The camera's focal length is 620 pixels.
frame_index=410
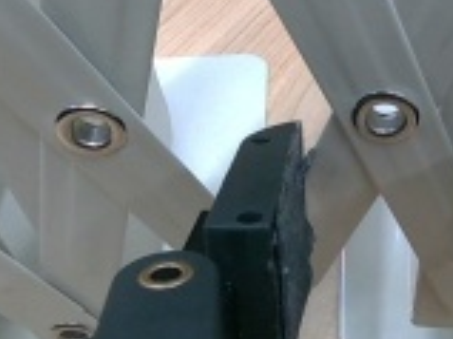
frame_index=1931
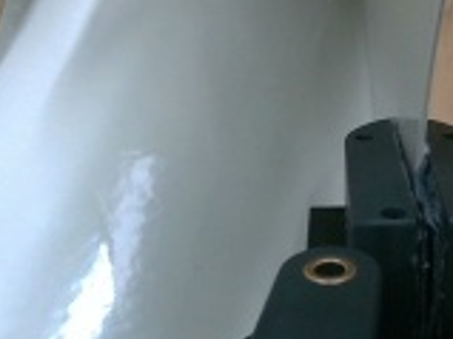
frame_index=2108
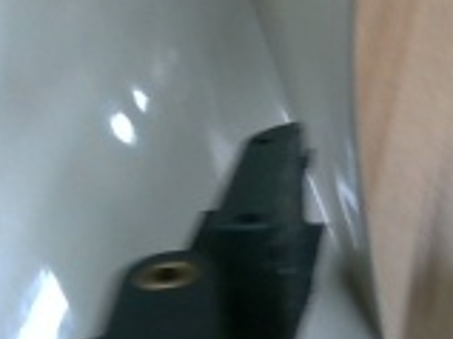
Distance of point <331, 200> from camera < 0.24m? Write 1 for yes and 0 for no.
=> 1
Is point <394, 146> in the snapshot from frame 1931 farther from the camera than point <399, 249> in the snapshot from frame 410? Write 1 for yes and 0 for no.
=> 0
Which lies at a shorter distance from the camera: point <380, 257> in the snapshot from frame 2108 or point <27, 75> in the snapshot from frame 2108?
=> Point <380, 257> in the snapshot from frame 2108
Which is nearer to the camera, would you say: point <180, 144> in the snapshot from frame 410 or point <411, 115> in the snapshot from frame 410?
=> Point <411, 115> in the snapshot from frame 410
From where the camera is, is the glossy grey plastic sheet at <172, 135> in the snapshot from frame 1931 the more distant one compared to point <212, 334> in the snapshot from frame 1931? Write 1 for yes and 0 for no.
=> 1
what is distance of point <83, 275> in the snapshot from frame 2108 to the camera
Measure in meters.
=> About 0.120m
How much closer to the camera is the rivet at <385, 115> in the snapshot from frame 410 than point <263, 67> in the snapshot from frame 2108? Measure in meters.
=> 0.050m
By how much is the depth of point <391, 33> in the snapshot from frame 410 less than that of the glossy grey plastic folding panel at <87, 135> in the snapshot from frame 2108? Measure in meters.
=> 0.056m
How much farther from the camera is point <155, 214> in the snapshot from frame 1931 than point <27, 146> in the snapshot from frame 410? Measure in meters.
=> 0.024m
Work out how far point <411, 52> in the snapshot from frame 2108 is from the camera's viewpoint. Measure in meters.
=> About 0.139m
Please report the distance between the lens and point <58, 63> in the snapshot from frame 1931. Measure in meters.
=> About 0.153m
